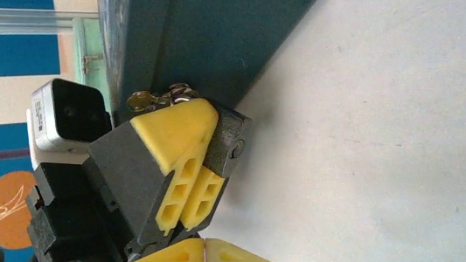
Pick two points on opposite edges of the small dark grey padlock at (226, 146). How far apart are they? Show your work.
Physical span ~ 3.4 cm
Opposite edges: (223, 176), (231, 109)
Span in the image = sqrt((231 - 223)**2 + (176 - 109)**2) = 67 px
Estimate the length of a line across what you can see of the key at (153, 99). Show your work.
Physical span ~ 3.5 cm
Opposite edges: (127, 105), (194, 90)
Span in the image = sqrt((194 - 127)**2 + (105 - 90)**2) = 69 px
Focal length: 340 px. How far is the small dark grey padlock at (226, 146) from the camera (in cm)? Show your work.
Distance from the camera = focal length * physical span / span in the image = 340 * 3.4 / 67 = 17.3 cm
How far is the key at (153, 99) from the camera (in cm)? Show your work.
Distance from the camera = focal length * physical span / span in the image = 340 * 3.5 / 69 = 17.2 cm
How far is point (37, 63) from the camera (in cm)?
78.5
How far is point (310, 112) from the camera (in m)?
0.156
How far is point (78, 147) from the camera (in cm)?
20.8
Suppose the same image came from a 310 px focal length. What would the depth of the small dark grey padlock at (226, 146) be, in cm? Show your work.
Distance from the camera = focal length * physical span / span in the image = 310 * 3.4 / 67 = 15.7 cm
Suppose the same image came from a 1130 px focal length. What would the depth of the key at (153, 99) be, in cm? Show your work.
Distance from the camera = focal length * physical span / span in the image = 1130 * 3.5 / 69 = 57.3 cm
